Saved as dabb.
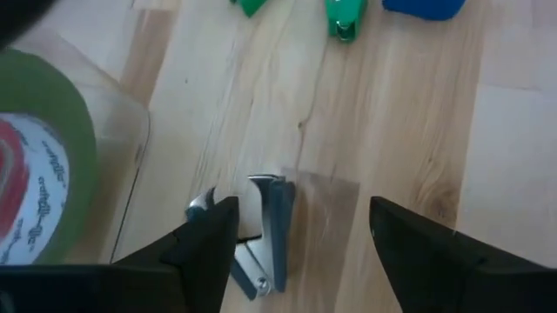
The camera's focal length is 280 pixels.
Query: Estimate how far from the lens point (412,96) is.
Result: about 14.2 centimetres
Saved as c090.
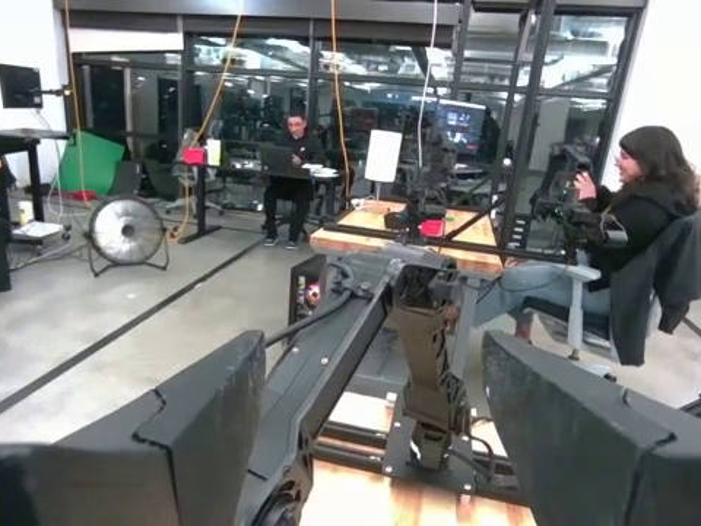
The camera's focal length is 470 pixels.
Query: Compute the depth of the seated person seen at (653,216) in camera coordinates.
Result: about 182.2 centimetres
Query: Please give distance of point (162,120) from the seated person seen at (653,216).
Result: about 458.5 centimetres
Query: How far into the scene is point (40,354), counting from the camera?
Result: about 244.6 centimetres
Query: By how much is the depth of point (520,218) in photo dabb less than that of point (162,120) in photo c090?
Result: 478.2 centimetres
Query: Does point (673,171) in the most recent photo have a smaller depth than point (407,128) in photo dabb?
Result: no
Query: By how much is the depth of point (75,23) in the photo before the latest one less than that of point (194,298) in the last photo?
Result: 315.4 centimetres
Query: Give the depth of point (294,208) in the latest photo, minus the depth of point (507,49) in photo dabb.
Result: 456.0 centimetres
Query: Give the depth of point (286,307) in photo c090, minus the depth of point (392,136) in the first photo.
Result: 321.5 centimetres
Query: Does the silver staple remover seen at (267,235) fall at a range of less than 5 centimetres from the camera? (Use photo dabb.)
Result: no
